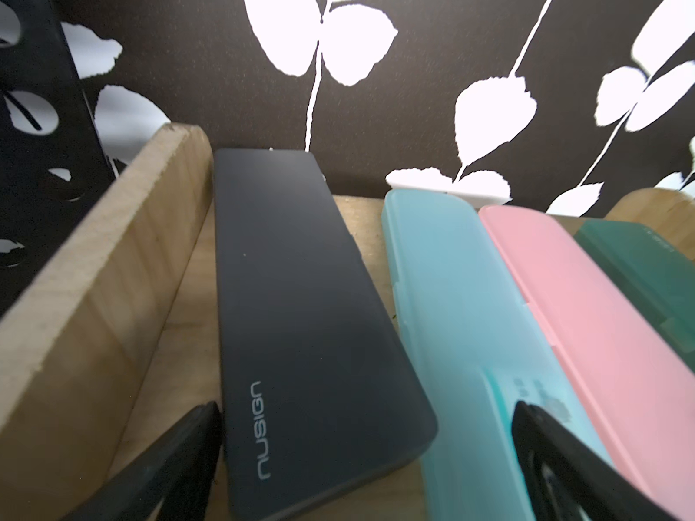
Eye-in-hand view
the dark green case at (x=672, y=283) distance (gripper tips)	9.0 inches
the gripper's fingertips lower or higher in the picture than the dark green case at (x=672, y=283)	lower
